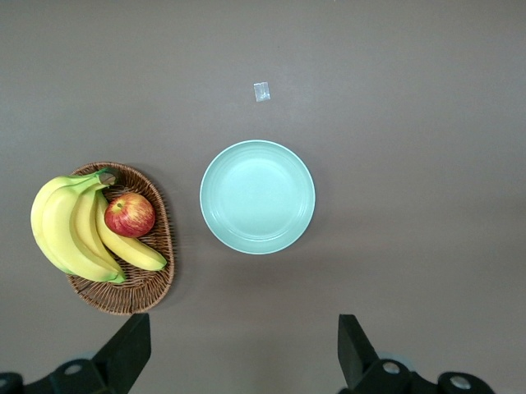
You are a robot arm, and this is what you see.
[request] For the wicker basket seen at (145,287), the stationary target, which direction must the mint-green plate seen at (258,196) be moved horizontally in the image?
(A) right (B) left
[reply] B
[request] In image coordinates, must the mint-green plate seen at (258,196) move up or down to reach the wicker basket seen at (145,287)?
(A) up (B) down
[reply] B
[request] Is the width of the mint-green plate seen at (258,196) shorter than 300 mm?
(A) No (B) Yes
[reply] B
